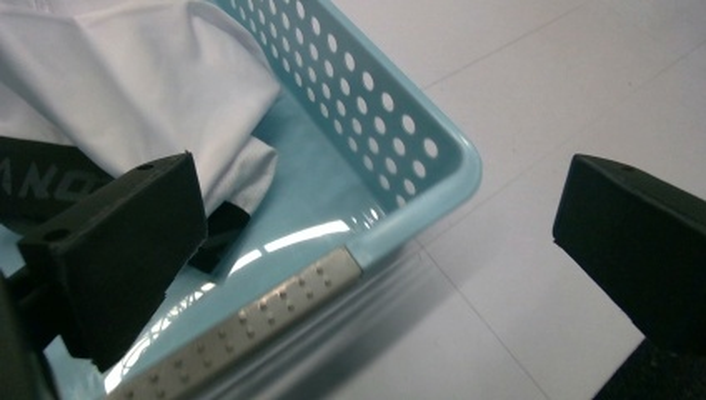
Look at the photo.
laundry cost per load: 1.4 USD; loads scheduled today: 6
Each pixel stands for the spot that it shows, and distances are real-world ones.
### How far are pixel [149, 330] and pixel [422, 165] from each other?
15.2 cm

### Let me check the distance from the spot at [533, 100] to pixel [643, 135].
Roughly 8.2 cm in a straight line.

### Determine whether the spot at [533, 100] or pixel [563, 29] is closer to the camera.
The spot at [533, 100] is nearer.

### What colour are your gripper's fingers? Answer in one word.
Black

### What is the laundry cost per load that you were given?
The laundry cost per load is 1.4 USD.

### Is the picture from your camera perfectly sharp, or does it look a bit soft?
It looks a bit soft and grainy rather than perfectly sharp.

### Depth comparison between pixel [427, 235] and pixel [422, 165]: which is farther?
Probably pixel [427, 235].

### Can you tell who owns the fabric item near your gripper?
No, I can't tell who owns it from the photo.

